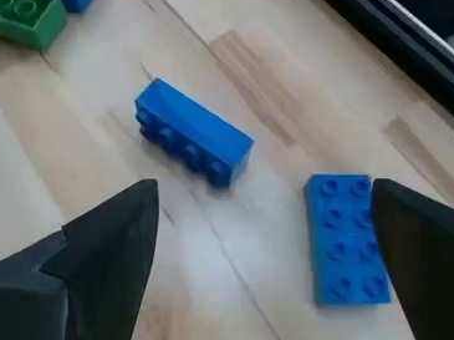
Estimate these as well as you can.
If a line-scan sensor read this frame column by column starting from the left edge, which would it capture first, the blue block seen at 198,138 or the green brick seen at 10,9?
the green brick

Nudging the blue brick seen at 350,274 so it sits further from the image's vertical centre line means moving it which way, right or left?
right

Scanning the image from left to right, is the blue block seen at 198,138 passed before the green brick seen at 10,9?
no

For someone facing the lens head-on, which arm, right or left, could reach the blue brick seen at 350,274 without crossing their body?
left

